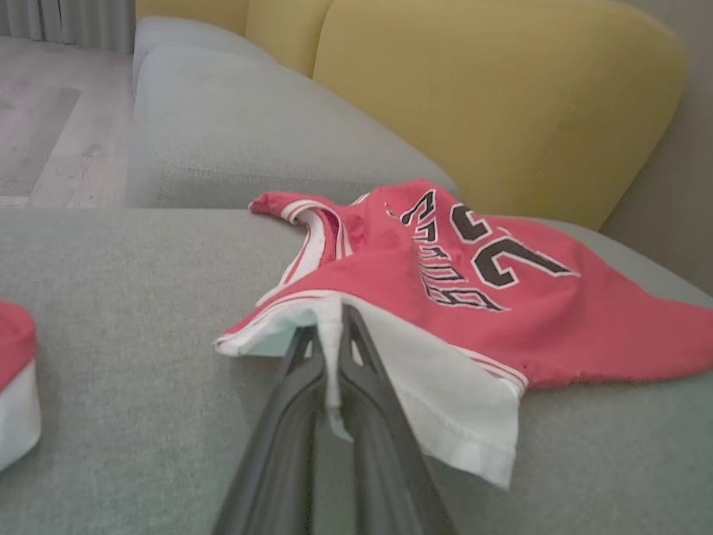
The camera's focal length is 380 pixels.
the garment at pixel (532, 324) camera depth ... 25cm
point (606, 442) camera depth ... 20cm
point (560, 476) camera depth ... 18cm
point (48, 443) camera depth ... 12cm
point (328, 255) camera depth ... 27cm
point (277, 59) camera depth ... 173cm
